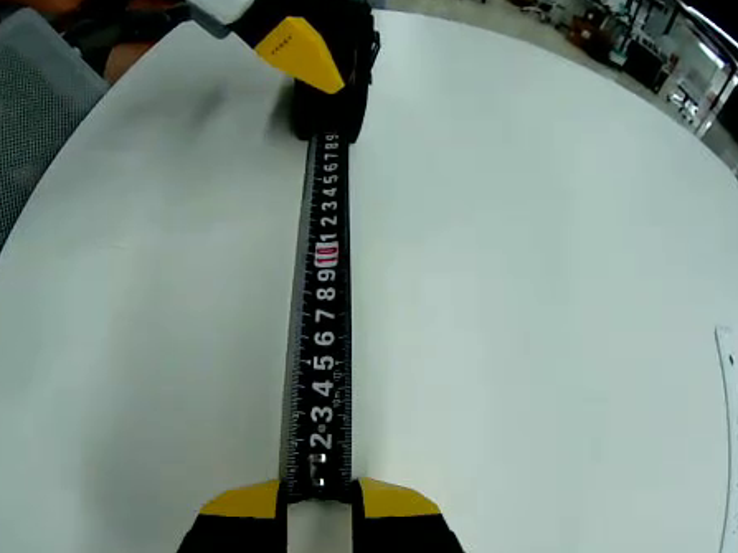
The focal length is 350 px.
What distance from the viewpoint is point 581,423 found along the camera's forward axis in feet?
0.461

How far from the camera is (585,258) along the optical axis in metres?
0.193

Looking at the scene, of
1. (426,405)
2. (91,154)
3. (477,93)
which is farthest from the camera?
(477,93)

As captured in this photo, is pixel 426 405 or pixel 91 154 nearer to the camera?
pixel 426 405

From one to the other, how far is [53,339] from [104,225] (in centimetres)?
7.6

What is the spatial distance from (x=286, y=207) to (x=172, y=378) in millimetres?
105

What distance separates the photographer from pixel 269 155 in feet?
0.659

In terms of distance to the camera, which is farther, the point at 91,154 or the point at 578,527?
the point at 91,154

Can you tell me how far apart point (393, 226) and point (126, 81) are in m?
0.327

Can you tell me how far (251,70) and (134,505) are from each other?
328 mm

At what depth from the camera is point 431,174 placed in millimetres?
207

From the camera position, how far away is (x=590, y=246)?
19.9cm

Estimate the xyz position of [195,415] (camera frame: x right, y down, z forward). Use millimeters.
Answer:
(-71, 57, 123)

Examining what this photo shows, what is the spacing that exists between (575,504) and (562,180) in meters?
0.213

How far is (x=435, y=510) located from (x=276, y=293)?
114mm

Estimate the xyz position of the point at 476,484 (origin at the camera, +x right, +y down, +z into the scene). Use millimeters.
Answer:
(48, 85, 123)

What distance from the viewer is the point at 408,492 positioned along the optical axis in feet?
0.285

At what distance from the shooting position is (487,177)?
0.213 m

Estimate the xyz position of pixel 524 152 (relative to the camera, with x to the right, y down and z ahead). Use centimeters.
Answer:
(12.0, -9.6, 23.7)

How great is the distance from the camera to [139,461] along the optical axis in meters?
0.108

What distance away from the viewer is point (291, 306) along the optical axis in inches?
6.01

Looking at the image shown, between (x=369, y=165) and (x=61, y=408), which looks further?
(x=369, y=165)

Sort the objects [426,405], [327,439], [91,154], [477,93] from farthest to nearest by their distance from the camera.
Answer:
[477,93]
[91,154]
[426,405]
[327,439]
